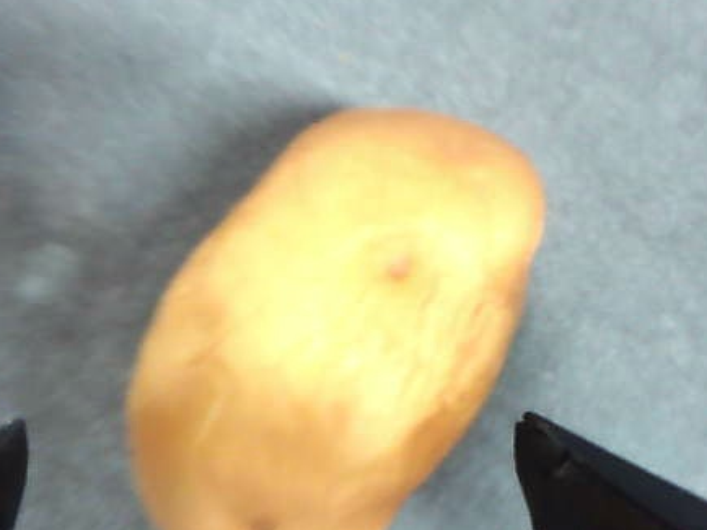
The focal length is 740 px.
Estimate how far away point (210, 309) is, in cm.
12.3
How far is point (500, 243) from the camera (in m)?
0.126
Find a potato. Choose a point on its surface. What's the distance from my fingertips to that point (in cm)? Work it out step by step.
Where the fingertips would meet: at (272, 441), depth ~ 13.3 cm
Potato: at (323, 351), depth ~ 11.8 cm
Ahead = object depth - fingertip depth = 11.8 - 13.3 = -1.5 cm
Right of the fingertips ~ 0.8 cm
Down from the fingertips ~ -1.7 cm
Total distance = sqrt(ahead**2 + right**2 + down**2) = sqrt((-1.5)**2 + 0.8**2 + (-1.7)**2) = 2.4 cm
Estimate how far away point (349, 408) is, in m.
0.119
